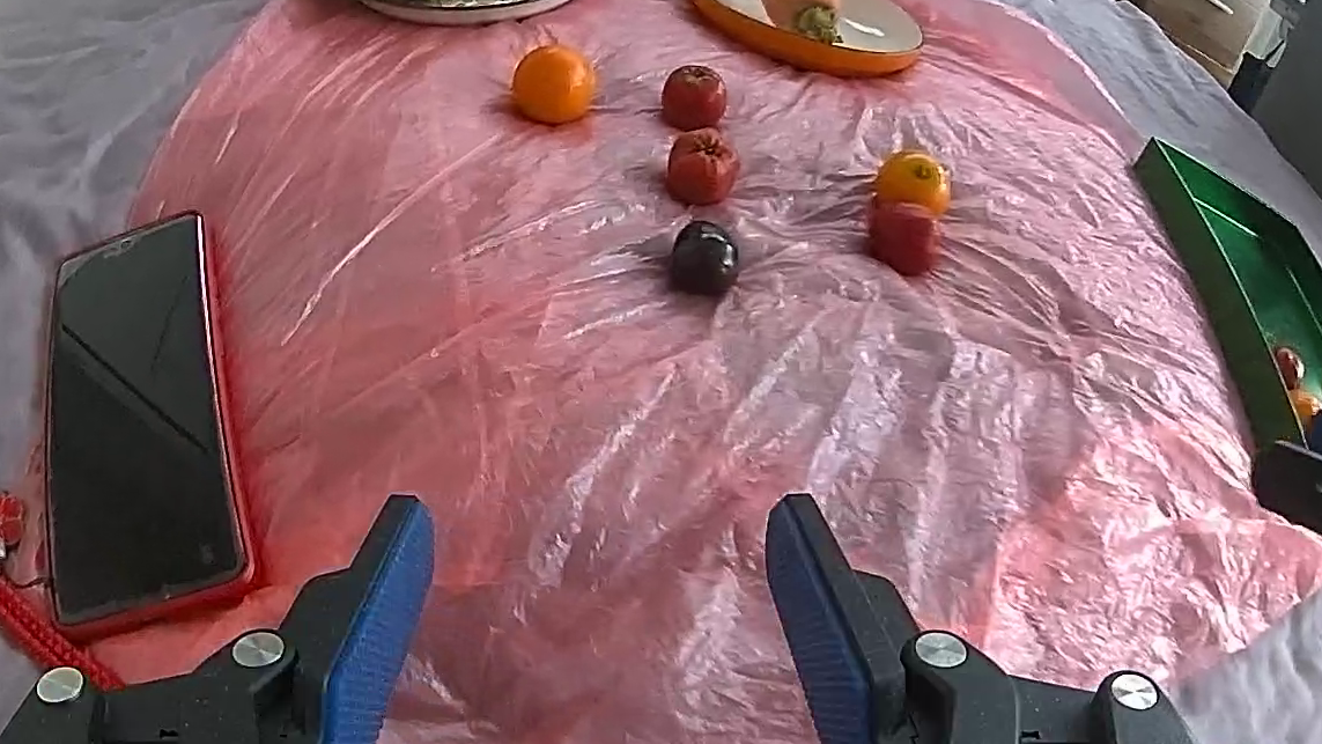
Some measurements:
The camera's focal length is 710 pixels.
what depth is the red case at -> Its depth is about 19.9 cm.
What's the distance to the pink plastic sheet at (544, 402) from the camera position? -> Maybe 21.5 cm.
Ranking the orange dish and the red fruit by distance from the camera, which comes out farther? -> The orange dish is farther.
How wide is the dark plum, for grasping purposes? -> roughly 2.7 cm
